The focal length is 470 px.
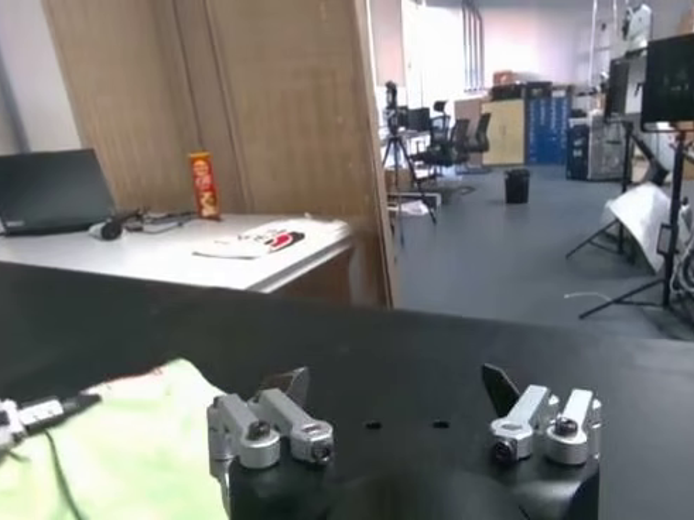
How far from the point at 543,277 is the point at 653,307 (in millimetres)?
696

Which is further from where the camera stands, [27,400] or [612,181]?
[612,181]

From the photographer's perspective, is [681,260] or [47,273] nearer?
[47,273]

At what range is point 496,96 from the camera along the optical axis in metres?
6.964

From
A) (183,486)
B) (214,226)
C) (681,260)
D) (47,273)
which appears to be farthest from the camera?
(681,260)

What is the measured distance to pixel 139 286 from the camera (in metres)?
0.915

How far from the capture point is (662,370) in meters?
0.441

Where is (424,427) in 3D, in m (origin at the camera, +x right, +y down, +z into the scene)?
(0.071, 0.152, 0.414)

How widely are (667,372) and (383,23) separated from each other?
6450mm

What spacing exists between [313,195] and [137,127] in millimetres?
847

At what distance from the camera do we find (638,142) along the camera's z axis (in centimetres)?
321.0

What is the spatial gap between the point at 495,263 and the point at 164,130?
2.284m

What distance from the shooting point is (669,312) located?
2.149 m

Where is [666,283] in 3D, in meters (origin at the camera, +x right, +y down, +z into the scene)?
(1.403, 0.102, 1.945)

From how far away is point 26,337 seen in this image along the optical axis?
0.740m

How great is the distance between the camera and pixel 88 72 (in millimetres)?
1918

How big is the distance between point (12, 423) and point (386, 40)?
258.03 inches

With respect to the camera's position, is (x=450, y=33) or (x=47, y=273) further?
(x=450, y=33)

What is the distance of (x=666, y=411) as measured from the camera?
38.6cm

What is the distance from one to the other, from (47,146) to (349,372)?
3482 millimetres

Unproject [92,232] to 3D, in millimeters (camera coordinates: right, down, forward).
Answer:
(-761, -82, 1435)

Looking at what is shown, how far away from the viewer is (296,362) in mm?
558

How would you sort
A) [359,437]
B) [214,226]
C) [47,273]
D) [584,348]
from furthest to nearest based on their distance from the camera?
[214,226] > [47,273] > [584,348] > [359,437]
